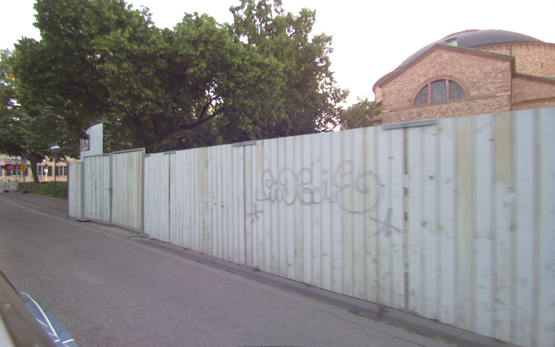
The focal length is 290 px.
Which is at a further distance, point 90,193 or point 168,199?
point 90,193

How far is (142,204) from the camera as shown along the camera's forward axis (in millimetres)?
7256

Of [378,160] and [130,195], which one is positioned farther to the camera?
[130,195]

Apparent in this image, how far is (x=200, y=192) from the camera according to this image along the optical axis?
18.1 feet

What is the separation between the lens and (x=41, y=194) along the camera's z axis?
25.1 metres

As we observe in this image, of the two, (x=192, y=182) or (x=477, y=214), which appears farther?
(x=192, y=182)

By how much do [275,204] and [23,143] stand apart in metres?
32.3

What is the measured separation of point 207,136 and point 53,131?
46.8 ft

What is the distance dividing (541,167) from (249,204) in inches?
137

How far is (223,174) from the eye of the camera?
16.6 feet

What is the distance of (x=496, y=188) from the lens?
258cm

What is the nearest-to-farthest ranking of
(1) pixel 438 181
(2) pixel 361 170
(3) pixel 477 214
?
(3) pixel 477 214 < (1) pixel 438 181 < (2) pixel 361 170

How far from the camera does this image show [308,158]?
3895 millimetres

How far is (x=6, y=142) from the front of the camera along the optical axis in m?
29.0

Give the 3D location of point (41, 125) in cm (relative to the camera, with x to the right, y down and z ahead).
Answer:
(-1913, -381, 2383)

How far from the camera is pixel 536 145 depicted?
2428 millimetres

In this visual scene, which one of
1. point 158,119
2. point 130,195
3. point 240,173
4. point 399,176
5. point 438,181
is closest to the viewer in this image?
point 438,181

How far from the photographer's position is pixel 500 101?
120 ft

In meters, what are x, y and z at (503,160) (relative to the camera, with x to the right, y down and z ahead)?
(2.06, -0.10, 2.58)

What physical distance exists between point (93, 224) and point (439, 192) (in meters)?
10.4

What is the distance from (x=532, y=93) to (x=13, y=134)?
6104cm

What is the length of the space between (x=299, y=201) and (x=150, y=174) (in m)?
4.55

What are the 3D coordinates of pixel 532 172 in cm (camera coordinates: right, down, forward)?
(220, 0, 244)
